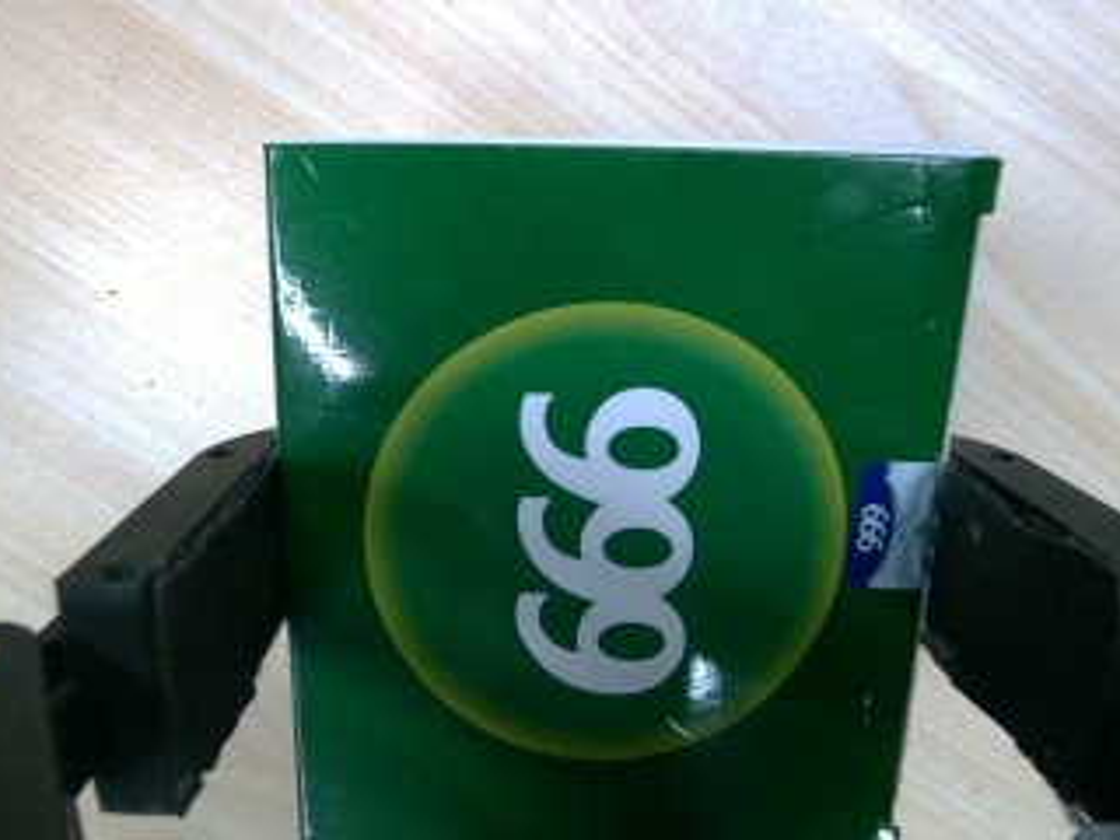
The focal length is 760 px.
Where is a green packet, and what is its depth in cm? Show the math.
Location: (617, 341)
Opposite edges: (285, 491), (929, 491)
Size in pixels = 929 - 285 = 644 px
Real size ~ 7.3 cm
Depth = focal length * real size / size in pixels = 760 * 7.3 / 644 = 8.6 cm
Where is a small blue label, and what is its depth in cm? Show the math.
Location: (887, 530)
Opposite edges: (882, 587), (898, 465)
Size in pixels = sqrt((898 - 882)**2 + (587 - 465)**2) = 123 px
Real size ~ 1.4 cm
Depth = focal length * real size / size in pixels = 760 * 1.4 / 123 = 8.7 cm
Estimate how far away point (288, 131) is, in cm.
15.1
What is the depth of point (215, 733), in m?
0.075
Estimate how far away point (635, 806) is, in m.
0.093
